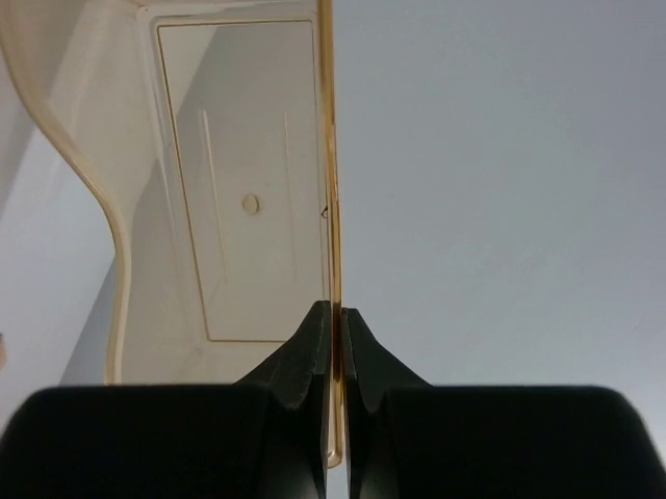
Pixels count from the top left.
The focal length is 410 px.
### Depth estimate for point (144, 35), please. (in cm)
approximately 15.8 centimeters

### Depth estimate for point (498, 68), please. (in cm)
approximately 53.3 centimeters

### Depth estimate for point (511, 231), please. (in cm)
approximately 62.9 centimeters

